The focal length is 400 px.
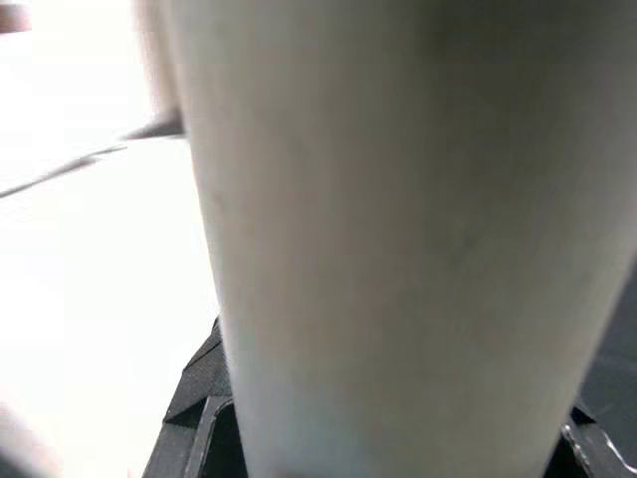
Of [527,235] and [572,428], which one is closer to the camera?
[527,235]

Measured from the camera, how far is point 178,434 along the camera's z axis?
61 millimetres

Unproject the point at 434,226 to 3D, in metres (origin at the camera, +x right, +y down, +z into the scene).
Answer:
(0.012, -0.001, 0.041)

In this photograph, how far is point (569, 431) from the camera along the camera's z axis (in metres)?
0.063

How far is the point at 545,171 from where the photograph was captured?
0.129 feet

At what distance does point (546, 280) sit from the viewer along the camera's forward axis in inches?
1.77

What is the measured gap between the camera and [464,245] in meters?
0.042

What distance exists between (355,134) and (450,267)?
0.017 metres

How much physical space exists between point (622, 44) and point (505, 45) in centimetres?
1.1

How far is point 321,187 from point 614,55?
0.096 ft

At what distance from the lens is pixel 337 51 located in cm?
3.6

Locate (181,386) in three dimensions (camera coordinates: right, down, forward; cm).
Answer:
(-2.3, 2.6, 6.8)

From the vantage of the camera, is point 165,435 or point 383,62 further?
point 165,435

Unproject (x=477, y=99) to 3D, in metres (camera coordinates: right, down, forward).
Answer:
(0.014, -0.012, 0.037)

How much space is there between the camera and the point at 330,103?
0.125ft

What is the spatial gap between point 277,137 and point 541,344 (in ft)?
0.132

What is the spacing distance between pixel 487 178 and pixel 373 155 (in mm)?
11

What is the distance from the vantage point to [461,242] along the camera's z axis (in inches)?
1.64

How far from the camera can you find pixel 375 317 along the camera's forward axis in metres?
0.046

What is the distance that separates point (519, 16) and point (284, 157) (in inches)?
0.96
